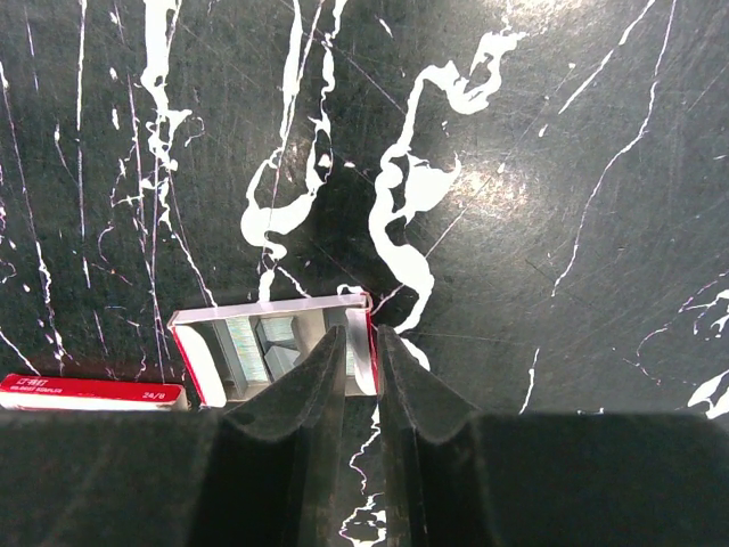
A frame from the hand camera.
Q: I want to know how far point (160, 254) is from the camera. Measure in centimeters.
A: 14.7 centimeters.
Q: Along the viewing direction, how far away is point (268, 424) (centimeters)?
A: 7.2 centimeters.
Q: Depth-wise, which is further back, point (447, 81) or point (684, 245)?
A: Point (684, 245).
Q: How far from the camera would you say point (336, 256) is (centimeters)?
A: 14.6 centimeters.
